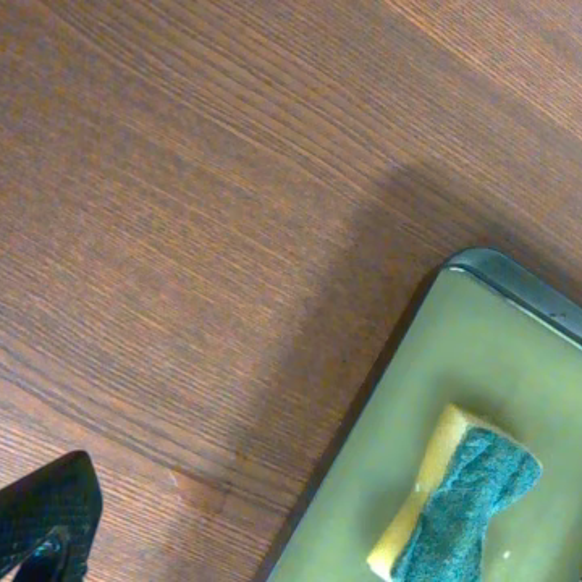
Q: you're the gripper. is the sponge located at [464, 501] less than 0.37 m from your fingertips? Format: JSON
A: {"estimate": true}
